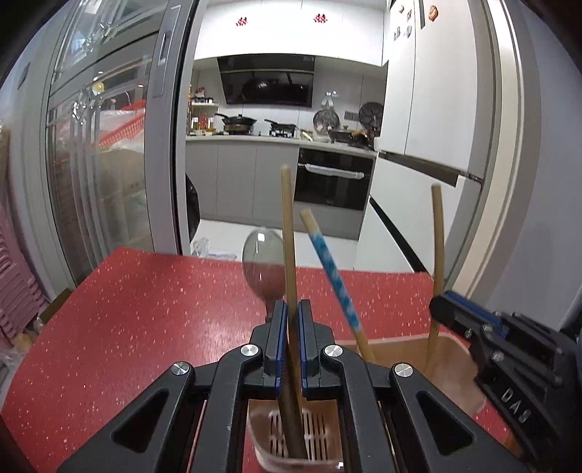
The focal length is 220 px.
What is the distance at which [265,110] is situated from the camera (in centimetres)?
193.5

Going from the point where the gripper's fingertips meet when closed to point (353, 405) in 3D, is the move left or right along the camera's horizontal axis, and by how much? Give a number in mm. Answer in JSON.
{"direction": "right", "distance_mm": 17}

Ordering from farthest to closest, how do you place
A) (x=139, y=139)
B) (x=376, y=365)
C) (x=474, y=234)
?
(x=139, y=139) → (x=474, y=234) → (x=376, y=365)

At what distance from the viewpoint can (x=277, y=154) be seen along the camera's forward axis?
66.04 inches

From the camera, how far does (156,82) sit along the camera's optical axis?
0.28 m

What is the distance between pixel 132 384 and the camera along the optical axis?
179 millimetres

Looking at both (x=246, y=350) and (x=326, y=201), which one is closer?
(x=246, y=350)

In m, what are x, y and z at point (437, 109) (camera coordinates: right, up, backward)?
(0.434, 0.419, -0.475)

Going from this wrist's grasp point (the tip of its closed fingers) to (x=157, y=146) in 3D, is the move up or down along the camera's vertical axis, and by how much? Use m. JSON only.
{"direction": "up", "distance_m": 0.231}

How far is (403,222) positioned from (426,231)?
0.18 metres

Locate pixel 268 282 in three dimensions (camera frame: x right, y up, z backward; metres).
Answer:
(-0.015, -0.020, -0.133)

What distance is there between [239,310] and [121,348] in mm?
193

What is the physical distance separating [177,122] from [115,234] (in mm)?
416

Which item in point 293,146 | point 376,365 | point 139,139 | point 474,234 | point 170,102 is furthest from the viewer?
point 293,146

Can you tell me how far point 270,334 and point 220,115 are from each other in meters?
2.06

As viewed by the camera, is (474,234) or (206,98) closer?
(474,234)

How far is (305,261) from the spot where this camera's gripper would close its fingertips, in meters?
1.44

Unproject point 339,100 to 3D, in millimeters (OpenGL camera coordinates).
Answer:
(451, 1452, -1824)

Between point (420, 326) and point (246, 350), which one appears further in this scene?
point (420, 326)

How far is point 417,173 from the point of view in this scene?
2.119 feet

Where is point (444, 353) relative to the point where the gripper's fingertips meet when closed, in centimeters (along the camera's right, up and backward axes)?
(12.1, -4.9, -0.6)

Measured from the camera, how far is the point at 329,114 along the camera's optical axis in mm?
1886

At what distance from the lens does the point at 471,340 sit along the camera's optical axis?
9.0 centimetres

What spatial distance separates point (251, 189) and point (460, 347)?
1.87 m

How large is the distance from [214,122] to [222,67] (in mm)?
604

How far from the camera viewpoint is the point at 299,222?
1.92 m

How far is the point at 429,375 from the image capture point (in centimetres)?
14.3
